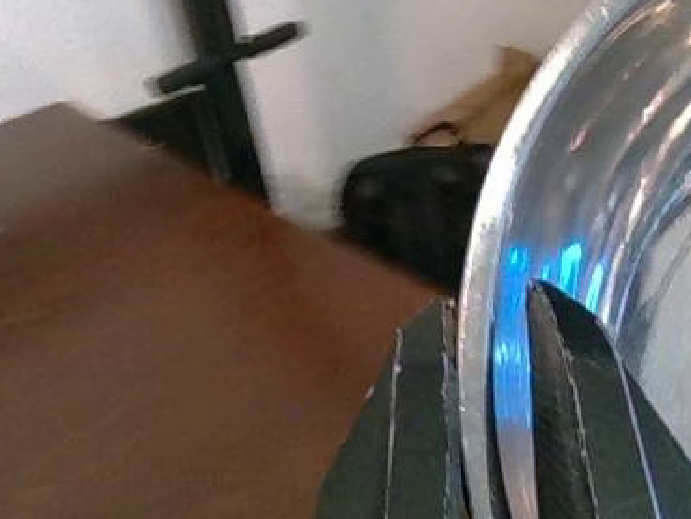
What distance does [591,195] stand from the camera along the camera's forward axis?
126mm

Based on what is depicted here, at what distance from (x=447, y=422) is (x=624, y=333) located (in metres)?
0.065

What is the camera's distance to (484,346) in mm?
93

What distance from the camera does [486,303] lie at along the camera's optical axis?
0.095m

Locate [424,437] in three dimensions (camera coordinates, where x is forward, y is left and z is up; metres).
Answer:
(0.080, -0.008, -0.018)

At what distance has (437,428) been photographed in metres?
0.080

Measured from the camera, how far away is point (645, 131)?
13.0 cm

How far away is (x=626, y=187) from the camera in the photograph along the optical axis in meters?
0.132

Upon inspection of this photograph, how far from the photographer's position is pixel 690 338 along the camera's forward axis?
0.434 feet

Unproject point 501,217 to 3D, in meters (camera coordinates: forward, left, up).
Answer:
(0.099, -0.020, 0.006)

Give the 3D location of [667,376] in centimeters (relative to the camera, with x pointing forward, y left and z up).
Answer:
(12.9, -5.6, -2.0)

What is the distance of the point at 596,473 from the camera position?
0.072 m

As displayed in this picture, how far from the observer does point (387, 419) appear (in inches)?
3.25
